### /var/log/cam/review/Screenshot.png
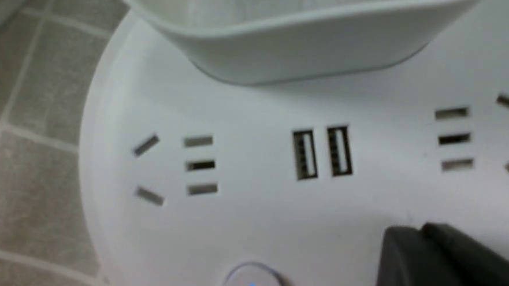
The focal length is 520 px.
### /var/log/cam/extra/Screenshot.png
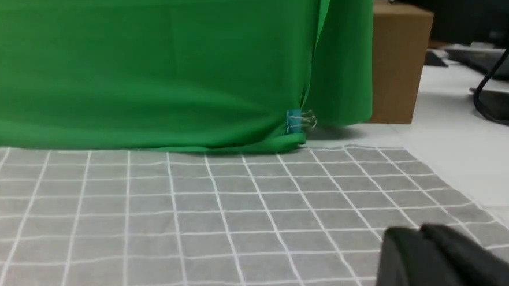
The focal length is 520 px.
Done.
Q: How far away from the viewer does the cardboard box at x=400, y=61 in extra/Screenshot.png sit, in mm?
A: 785 millimetres
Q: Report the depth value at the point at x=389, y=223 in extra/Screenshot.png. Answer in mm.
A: 550 millimetres
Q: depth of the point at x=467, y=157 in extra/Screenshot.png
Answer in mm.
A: 723 millimetres
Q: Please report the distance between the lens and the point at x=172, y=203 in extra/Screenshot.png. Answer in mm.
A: 558 millimetres
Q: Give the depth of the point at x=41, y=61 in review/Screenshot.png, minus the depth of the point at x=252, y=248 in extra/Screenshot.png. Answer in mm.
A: -324 millimetres
